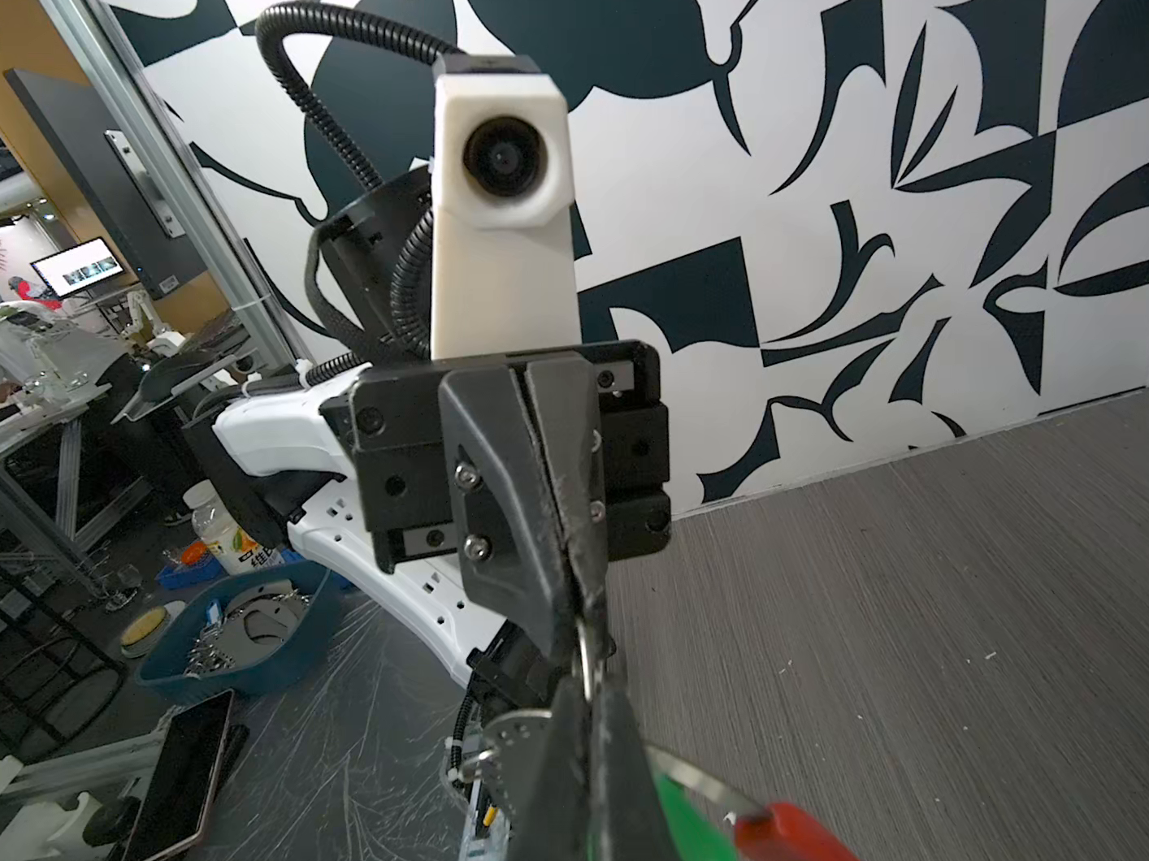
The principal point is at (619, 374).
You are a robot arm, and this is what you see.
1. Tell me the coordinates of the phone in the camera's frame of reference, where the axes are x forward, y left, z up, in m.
0.564, 0.422, -0.396
